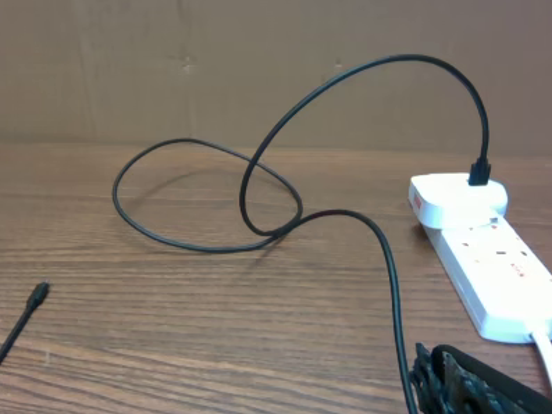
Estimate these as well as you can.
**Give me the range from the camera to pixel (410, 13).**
53.4 centimeters.

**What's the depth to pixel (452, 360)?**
9.1 centimeters.

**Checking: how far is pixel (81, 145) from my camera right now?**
63.6 centimeters.

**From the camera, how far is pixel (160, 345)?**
31.6 centimeters.

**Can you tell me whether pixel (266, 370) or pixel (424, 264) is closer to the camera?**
Pixel (266, 370).

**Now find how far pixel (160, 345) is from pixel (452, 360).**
26.2 centimeters.

